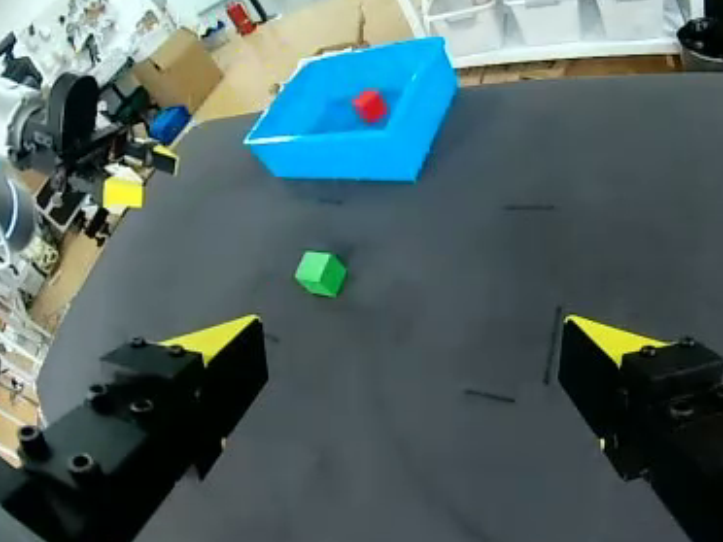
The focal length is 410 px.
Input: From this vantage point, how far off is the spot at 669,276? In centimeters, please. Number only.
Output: 23
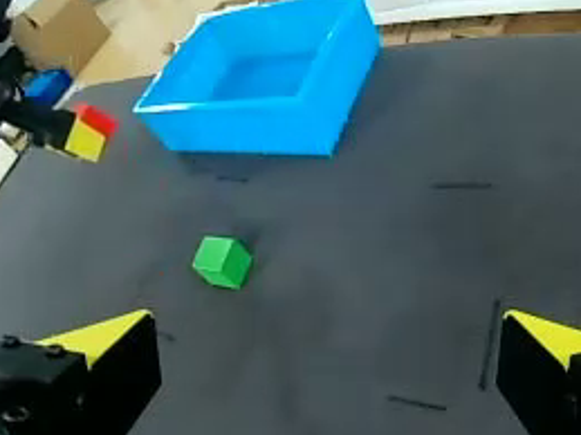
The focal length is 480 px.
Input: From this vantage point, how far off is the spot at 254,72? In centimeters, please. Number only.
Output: 56
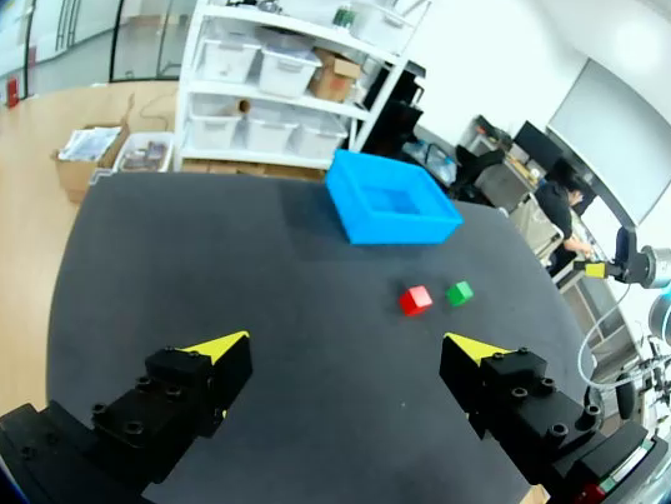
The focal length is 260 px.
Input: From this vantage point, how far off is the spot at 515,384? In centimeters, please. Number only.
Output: 5
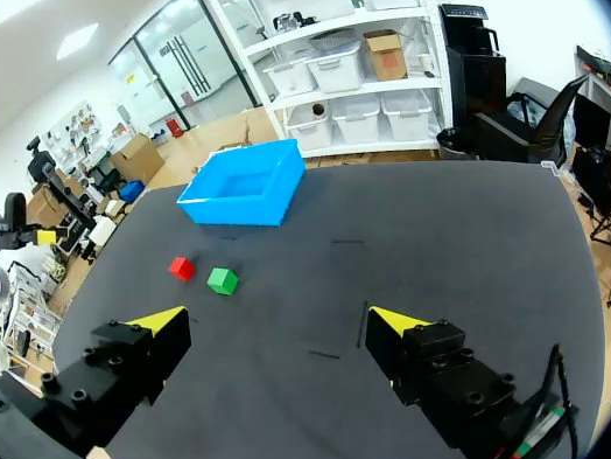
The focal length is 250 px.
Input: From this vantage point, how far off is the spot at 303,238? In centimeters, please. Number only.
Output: 38
